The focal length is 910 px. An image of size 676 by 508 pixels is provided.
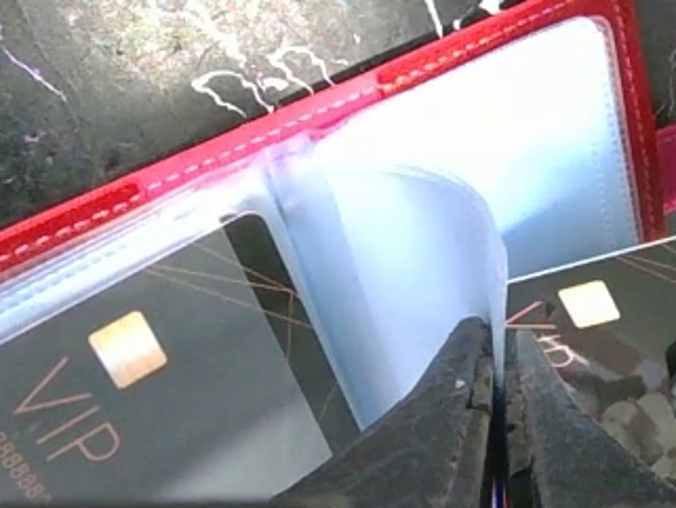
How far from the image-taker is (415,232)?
0.507 feet

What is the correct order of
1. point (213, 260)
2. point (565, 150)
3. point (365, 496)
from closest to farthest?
point (365, 496) < point (213, 260) < point (565, 150)

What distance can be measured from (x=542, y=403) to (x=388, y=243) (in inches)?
2.32

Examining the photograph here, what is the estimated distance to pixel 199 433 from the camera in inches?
6.26

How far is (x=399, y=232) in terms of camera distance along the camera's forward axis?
0.154 meters

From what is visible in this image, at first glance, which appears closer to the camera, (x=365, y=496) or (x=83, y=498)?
(x=365, y=496)

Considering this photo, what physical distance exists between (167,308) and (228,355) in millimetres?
13

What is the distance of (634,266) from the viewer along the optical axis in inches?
6.04

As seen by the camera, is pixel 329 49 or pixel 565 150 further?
pixel 565 150

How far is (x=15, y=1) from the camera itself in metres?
0.135

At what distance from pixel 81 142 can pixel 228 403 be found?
0.159 feet

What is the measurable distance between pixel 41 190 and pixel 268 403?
5.0 centimetres

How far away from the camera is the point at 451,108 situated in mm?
167

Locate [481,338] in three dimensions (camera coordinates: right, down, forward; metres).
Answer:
(0.021, 0.012, 0.129)

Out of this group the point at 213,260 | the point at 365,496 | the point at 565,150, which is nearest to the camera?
the point at 365,496

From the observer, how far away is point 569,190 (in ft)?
0.603

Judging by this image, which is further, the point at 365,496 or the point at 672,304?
the point at 672,304

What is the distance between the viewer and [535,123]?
0.578 ft

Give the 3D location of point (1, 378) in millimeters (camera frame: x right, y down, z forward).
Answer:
(-48, 18, 145)

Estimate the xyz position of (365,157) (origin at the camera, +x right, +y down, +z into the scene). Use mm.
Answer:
(5, -17, 159)

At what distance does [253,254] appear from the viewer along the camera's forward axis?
0.154 m

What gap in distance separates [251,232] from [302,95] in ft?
0.082
